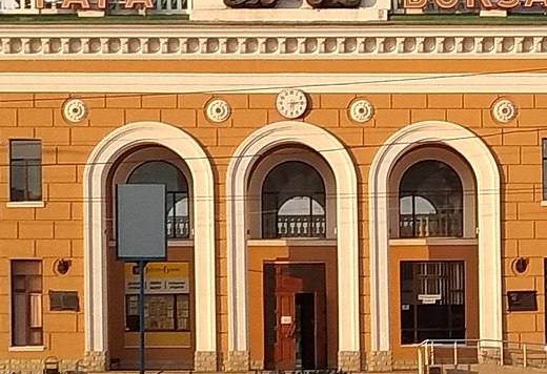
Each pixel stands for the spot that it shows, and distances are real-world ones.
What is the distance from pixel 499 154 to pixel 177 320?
8.71 metres

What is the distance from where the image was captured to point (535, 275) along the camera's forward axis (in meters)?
32.4

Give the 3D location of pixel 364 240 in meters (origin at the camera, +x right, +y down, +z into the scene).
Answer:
(2.09, 1.22, 32.54)

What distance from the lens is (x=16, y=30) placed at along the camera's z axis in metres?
31.7

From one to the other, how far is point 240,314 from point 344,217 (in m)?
3.25

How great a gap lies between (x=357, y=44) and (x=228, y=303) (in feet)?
21.6

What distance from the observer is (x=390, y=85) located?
1274 inches

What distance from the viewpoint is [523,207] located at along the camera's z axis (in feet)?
107

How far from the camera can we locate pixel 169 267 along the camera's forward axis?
34.2m

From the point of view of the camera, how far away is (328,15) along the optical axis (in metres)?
32.0

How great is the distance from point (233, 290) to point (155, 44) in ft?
19.3

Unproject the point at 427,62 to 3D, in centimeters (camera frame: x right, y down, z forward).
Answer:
(354, -286, 3240)

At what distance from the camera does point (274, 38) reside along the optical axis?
3206 centimetres

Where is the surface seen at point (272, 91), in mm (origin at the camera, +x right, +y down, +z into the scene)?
(-12, -2175, 32338)

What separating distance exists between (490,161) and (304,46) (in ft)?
16.5

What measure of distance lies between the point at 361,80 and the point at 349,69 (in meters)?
0.36

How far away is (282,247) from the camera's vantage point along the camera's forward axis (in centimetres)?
3404

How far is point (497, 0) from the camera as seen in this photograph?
32527 mm
